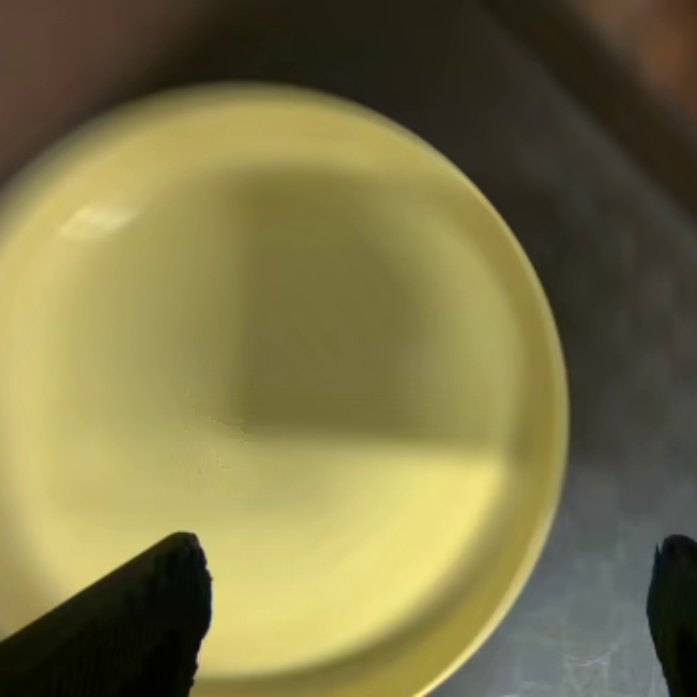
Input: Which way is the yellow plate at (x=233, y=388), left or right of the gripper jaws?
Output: left
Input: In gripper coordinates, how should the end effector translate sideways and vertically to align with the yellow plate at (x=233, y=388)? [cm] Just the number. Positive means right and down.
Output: [-6.0, 2.8]
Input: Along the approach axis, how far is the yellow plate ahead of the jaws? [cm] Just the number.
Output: 10.6
